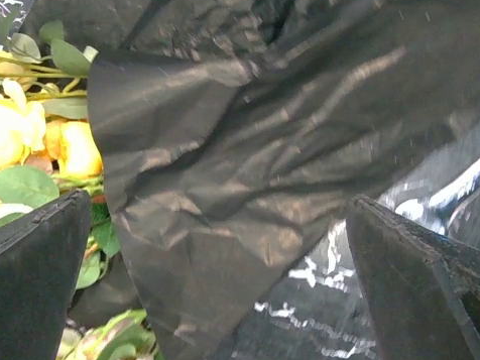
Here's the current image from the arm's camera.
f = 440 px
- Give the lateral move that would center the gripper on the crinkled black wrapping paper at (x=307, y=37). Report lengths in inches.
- right by 2.4 inches
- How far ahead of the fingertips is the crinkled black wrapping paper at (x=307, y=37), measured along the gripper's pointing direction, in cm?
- 17.8 centimetres
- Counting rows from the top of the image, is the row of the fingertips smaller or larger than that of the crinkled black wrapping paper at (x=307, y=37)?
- larger
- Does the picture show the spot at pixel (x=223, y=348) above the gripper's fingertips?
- no
